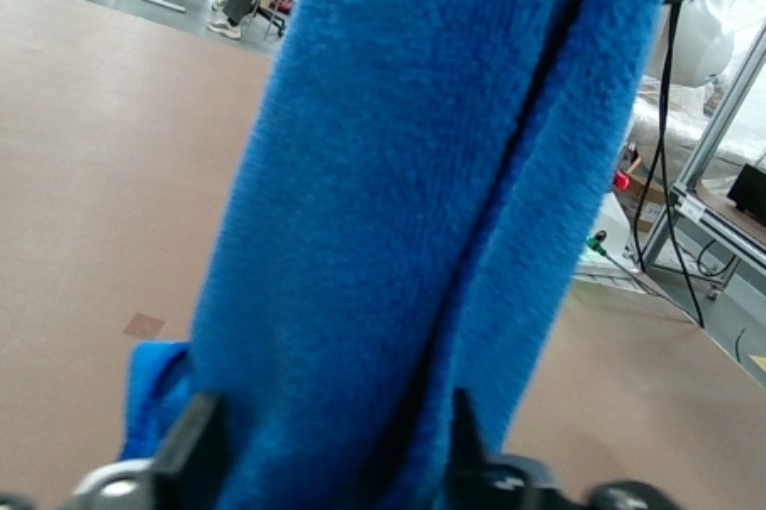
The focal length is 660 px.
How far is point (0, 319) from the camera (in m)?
0.46
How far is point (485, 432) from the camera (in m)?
0.15
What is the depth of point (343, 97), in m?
0.12
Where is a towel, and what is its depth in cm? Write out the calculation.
Pixel: (421, 187)
Edges: (269, 82), (593, 217)
Size in pixels = √((593 - 269)² + (217 - 82)²) = 351 px
Physical size ≈ 7.2 cm
Distance from the camera = focal length × physical size / size in pixels = 660 × 7.2 / 351 = 13.5 cm
